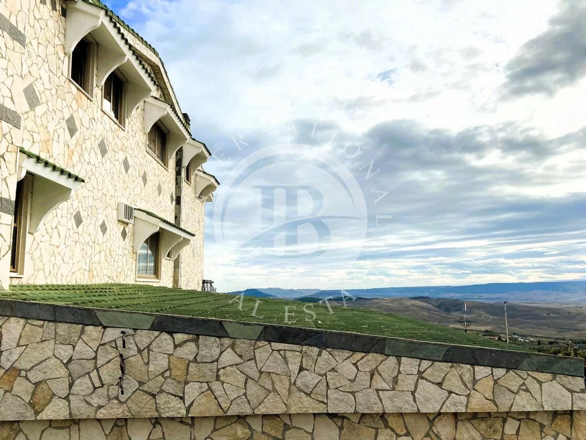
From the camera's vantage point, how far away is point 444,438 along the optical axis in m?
6.04

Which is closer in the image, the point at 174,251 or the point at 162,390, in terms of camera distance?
the point at 162,390

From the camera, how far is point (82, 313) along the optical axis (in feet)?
19.2

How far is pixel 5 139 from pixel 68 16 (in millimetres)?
3754

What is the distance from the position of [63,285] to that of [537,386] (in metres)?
8.07

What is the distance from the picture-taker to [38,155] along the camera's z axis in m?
7.71

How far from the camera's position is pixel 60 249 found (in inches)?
364

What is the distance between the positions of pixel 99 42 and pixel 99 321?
7.52 metres

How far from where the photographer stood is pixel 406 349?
5973 millimetres

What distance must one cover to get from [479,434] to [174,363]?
13.4 feet

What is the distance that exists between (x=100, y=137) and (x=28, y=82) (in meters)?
3.25

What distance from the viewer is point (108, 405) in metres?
5.80

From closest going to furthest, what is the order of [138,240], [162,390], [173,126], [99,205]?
1. [162,390]
2. [99,205]
3. [138,240]
4. [173,126]

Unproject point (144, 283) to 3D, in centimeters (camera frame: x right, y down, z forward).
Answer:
(-487, 207, 1520)

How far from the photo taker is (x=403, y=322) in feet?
38.2

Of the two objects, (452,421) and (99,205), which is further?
(99,205)

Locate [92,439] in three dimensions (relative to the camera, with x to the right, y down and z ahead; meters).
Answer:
(-2.54, 2.78, 5.89)

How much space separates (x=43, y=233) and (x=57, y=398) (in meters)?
3.85

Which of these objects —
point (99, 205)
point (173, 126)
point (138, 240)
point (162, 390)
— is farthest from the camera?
point (173, 126)

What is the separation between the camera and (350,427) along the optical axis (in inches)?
236

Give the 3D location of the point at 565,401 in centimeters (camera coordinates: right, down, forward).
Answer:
(352, 235, 600)

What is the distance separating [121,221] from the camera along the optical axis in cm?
1262

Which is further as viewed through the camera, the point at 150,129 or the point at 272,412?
the point at 150,129
